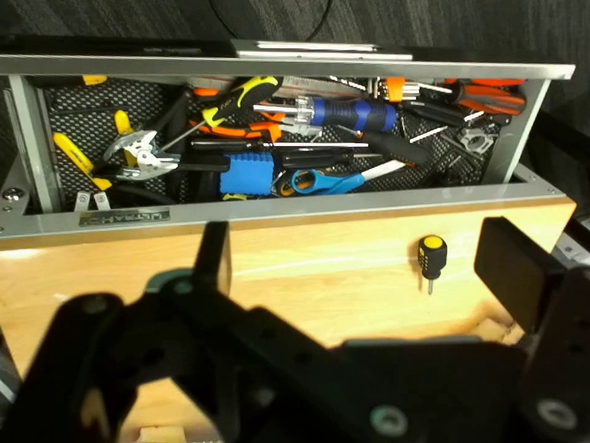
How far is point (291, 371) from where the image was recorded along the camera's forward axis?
7.9 cm

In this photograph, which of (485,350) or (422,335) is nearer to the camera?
(485,350)

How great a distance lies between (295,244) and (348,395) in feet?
1.708

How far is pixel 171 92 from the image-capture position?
522mm

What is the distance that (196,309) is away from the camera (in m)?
0.105

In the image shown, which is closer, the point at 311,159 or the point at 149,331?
the point at 149,331

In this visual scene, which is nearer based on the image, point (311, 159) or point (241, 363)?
point (241, 363)

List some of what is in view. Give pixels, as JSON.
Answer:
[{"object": "drawer", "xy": [113, 65]}, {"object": "screwdriver", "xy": [432, 262]}]

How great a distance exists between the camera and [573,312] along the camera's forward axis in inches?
3.87

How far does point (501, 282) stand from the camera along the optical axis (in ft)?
0.481

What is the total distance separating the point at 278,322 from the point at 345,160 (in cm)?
53.0

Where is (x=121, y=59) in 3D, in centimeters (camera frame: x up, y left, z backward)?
(15.8, 17.0, -44.2)

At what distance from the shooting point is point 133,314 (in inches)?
4.21

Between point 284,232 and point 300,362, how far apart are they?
493 millimetres

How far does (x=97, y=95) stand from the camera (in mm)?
507

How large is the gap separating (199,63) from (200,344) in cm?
40.8

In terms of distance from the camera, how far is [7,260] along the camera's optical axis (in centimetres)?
49.3

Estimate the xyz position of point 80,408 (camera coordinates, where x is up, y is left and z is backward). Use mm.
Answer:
(-32, 36, -76)
